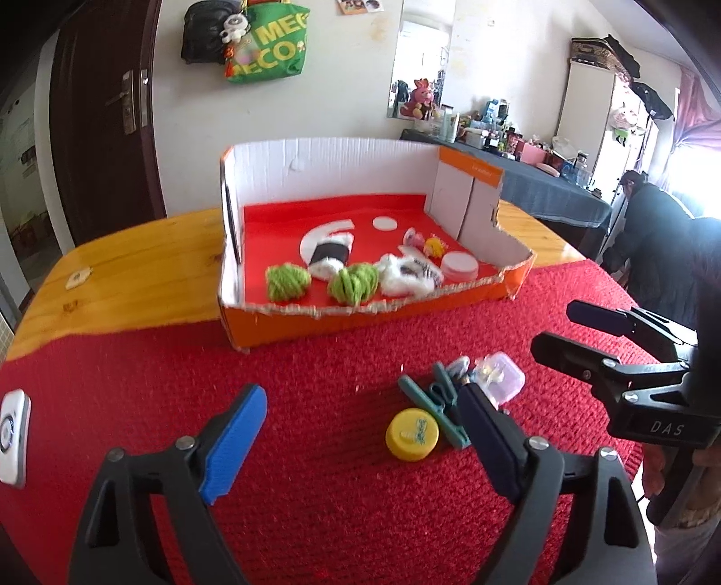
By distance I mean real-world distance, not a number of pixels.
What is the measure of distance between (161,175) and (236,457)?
1452mm

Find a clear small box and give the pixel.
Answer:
(503, 377)

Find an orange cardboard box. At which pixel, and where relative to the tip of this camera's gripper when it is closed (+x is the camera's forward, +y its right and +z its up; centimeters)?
(280, 322), offset (4.7, -5.3, 2.6)

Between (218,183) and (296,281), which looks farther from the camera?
(218,183)

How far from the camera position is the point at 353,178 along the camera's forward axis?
1.118 feet

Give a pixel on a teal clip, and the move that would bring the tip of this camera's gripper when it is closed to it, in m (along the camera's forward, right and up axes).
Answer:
[431,401], offset (0.030, 0.044, -0.021)

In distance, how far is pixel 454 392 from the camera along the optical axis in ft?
0.534

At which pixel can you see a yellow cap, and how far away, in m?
(411,435), 0.140 m

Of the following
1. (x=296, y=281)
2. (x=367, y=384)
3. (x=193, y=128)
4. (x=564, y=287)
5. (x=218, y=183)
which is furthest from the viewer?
(x=218, y=183)

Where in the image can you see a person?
(654, 252)

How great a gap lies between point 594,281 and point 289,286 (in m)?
0.426

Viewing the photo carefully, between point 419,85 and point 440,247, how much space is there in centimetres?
132.9

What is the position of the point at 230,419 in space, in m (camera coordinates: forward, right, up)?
(0.080, -0.043, -0.037)

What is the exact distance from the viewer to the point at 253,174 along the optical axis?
28.6 centimetres

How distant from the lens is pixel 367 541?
4.02 inches

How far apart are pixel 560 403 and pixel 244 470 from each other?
22.7 cm

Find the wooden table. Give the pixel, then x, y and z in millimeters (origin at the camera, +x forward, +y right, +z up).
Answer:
[135,266], at (255, -275, 53)

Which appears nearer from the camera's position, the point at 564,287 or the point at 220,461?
the point at 220,461

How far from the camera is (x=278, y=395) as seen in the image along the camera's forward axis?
16.1 cm

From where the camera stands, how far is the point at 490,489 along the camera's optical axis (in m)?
0.124

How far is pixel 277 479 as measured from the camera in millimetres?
122

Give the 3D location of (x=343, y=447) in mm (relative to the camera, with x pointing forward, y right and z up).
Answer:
(141, -9, -77)

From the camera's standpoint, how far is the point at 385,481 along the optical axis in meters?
0.128
